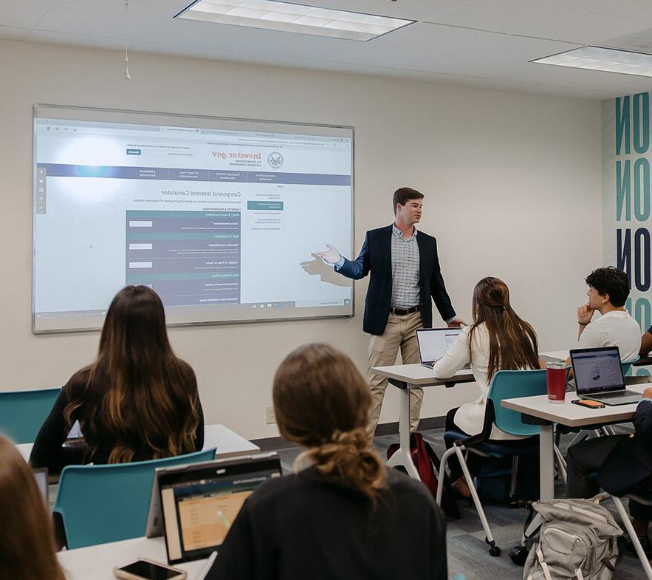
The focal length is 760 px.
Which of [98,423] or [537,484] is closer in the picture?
[98,423]

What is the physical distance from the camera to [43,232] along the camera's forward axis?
4821 mm

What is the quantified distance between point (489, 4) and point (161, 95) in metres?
2.26

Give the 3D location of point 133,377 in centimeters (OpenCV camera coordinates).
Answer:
(-61, 28, 243)

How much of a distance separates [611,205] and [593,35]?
248 centimetres

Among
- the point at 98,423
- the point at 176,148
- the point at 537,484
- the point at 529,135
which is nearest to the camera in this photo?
the point at 98,423

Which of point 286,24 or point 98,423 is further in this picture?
point 286,24

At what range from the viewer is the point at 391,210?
5.97 metres

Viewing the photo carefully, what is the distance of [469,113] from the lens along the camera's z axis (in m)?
6.28

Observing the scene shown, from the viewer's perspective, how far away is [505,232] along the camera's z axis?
648 centimetres

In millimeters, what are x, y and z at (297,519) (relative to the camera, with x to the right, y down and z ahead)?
(-51, 415, 1378)

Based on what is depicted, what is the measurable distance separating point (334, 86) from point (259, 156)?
82 cm

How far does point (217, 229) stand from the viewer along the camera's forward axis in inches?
210

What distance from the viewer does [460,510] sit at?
14.1 ft

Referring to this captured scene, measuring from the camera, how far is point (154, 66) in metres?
5.12

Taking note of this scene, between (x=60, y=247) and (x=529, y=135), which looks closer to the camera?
(x=60, y=247)

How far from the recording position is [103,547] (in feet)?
6.48

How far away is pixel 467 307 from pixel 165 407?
4.21 meters

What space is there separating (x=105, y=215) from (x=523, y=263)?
3.52 meters

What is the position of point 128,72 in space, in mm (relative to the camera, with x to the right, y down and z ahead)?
(-1260, -1387, 4864)

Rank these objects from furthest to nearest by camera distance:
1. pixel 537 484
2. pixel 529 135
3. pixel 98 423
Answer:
pixel 529 135 > pixel 537 484 > pixel 98 423

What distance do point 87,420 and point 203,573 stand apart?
0.84 m

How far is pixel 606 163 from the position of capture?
273 inches
